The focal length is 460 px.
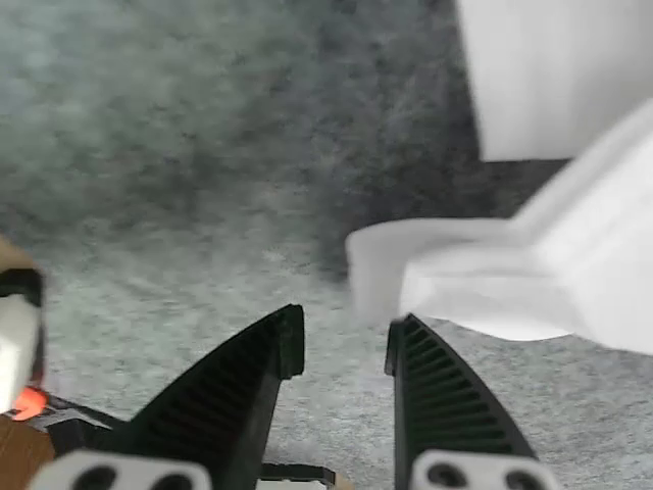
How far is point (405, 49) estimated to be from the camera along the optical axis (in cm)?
8.8

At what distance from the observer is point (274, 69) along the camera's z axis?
0.301 ft

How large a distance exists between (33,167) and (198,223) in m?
0.039

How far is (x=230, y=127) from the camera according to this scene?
0.331ft

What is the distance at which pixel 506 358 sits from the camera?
160mm

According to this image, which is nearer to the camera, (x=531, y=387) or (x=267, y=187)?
(x=267, y=187)

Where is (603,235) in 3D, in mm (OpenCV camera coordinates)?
(66, -3, 114)

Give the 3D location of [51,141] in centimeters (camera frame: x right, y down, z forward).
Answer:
(-6.4, -2.4, 10.4)

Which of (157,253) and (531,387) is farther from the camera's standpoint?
(531,387)

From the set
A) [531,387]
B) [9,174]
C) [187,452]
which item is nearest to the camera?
[187,452]

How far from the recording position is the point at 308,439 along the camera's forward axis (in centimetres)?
21.2

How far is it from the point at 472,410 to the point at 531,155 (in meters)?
0.057

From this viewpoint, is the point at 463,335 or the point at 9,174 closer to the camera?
the point at 9,174

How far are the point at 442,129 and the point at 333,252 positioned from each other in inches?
1.78

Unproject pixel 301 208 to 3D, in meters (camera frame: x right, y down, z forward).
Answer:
(-0.009, -0.009, 0.117)

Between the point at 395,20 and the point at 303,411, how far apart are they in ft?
0.516

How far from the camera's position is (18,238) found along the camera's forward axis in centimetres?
12.5

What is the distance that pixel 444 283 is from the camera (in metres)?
0.123

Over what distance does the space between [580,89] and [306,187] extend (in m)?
0.062

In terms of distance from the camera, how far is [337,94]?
95 mm

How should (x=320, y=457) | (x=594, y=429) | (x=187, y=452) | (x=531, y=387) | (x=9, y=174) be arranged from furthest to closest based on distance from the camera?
1. (x=320, y=457)
2. (x=594, y=429)
3. (x=531, y=387)
4. (x=9, y=174)
5. (x=187, y=452)

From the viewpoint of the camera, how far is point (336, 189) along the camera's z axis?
0.112 meters

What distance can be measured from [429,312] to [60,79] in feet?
0.345
